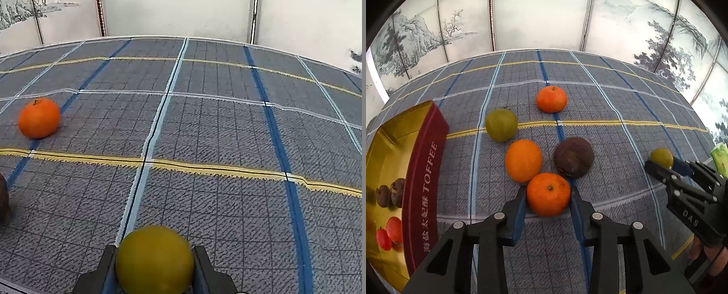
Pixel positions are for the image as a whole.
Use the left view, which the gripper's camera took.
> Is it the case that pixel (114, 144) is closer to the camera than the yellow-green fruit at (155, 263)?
no
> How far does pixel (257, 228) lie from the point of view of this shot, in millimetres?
I'd say 136 millimetres.
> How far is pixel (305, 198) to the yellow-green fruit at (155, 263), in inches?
Looks like 4.7 inches.
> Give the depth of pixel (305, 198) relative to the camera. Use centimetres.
15.5 centimetres, roughly.
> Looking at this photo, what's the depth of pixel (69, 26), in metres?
The depth is 0.841 metres.
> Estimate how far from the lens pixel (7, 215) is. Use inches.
The depth is 5.3 inches.
